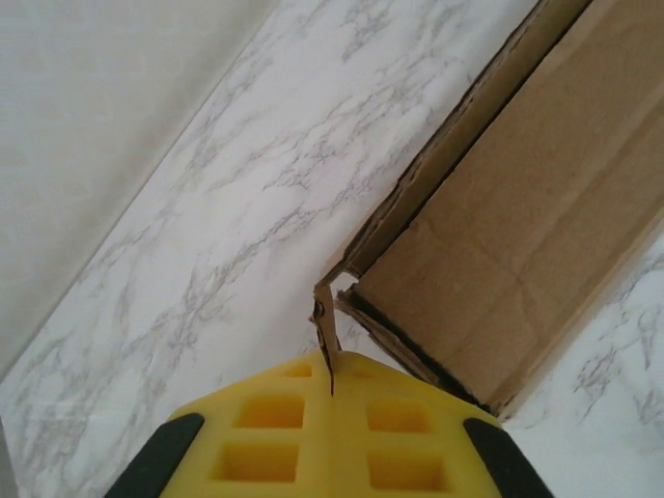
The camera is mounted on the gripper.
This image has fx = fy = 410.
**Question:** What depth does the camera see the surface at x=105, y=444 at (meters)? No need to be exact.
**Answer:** Roughly 0.38 meters.

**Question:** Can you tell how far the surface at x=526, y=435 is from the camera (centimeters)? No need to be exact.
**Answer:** It's 22 centimeters away.

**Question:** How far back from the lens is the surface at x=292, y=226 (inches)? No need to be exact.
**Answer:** Its depth is about 14 inches.

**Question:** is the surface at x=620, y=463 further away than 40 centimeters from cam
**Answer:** No.

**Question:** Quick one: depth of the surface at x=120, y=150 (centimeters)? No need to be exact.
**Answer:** Its depth is about 50 centimeters.

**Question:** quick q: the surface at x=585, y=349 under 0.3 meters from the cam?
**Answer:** Yes.

